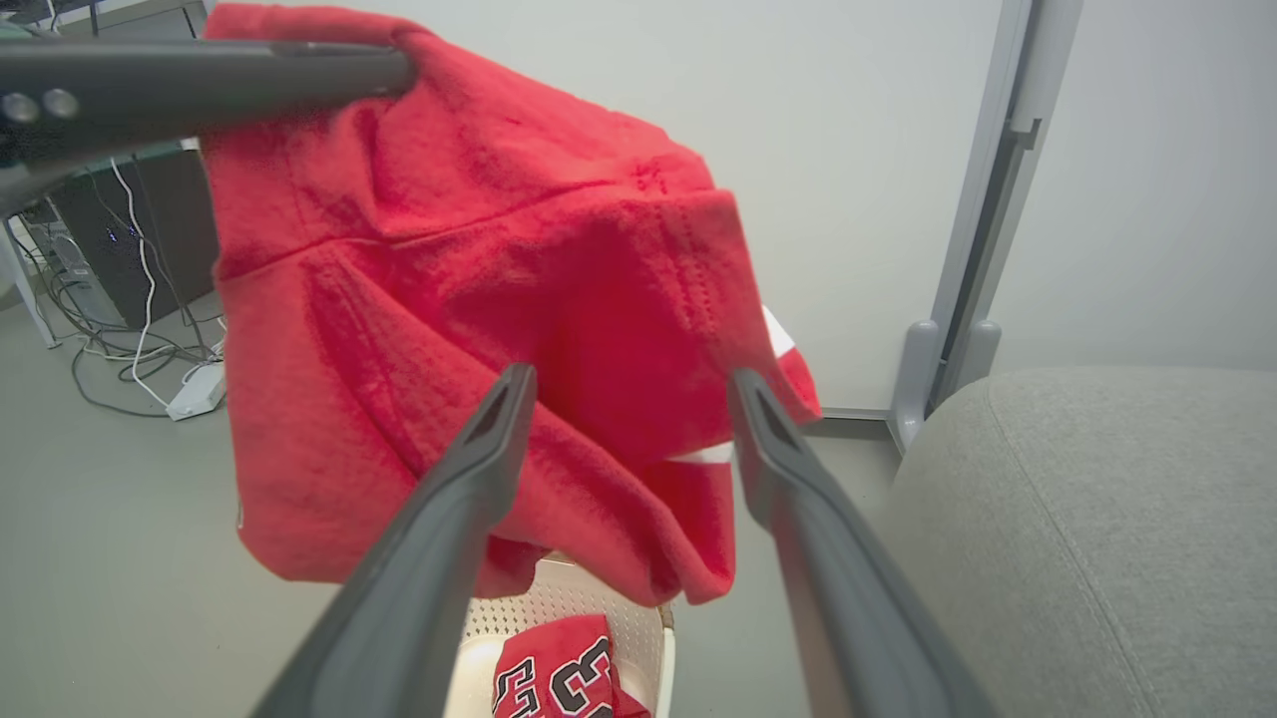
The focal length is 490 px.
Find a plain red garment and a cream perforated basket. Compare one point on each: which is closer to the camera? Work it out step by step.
Plain red garment: at (480, 279), depth ~ 11.6 cm
Cream perforated basket: at (560, 597), depth ~ 52.6 cm
Compare the depths: 11.6 < 52.6
Closer to the camera: plain red garment
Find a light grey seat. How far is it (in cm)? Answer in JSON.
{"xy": [1096, 518], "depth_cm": 27.0}
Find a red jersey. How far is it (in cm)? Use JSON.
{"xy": [560, 674], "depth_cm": 47.2}
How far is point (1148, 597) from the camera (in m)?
0.226
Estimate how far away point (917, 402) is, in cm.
74.2
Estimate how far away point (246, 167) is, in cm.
10.5
